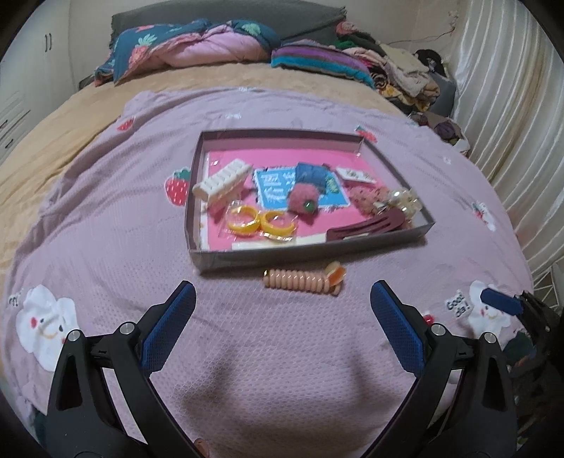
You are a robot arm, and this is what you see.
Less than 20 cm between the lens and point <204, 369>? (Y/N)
Y

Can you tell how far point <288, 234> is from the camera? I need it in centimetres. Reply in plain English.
The range from the camera to point <288, 234> is 23.0 cm.

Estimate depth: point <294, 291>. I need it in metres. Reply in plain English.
The depth of point <294, 291> is 0.200 m.

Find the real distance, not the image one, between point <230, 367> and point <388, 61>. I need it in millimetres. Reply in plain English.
In the real scene, point <230, 367> and point <388, 61> are separated by 2040 mm, point to point.

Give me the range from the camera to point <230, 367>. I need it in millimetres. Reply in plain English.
The range from the camera to point <230, 367> is 147 mm.

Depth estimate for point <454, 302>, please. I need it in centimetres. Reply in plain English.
The camera sees point <454, 302> at a depth of 20.6 cm.

